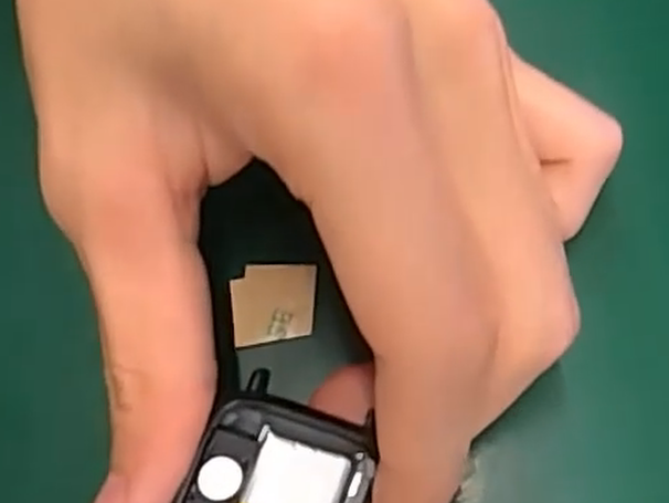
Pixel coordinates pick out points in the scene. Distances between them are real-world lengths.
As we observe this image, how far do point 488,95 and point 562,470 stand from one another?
0.17m

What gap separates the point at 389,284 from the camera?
0.399ft

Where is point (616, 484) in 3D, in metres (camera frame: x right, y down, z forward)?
(0.088, 0.073, 0.256)

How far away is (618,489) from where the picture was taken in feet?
0.84

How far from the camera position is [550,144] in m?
0.16

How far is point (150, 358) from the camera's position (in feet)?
0.46

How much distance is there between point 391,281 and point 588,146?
0.209 ft

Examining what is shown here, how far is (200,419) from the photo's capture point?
0.14 meters

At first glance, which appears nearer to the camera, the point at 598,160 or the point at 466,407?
the point at 466,407

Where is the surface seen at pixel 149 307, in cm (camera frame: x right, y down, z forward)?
(-3.0, 0.9, 14.3)

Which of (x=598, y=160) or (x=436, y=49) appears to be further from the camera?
(x=598, y=160)

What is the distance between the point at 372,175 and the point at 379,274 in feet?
0.05

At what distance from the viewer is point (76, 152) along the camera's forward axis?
0.14 meters

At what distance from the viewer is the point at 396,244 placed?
0.391 ft

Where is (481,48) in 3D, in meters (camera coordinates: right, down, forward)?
(0.023, -0.032, 0.128)

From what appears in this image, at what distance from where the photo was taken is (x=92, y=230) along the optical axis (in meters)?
0.14

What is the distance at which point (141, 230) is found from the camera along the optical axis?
0.469 ft
